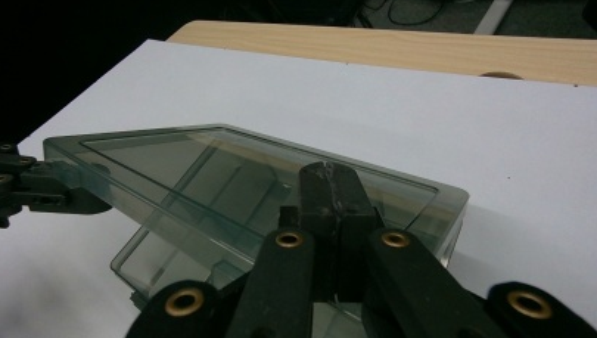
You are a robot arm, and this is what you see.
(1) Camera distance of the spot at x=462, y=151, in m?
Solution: 0.244 metres.
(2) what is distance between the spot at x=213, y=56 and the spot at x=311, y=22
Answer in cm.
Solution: 126.1 centimetres or so.
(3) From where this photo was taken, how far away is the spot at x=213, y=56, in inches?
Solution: Roughly 17.9 inches.
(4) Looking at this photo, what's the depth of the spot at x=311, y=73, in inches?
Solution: Looks like 14.2 inches.
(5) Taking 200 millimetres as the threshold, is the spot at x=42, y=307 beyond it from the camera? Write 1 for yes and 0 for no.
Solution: 1
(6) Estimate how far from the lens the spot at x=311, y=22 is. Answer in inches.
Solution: Its depth is about 61.8 inches.
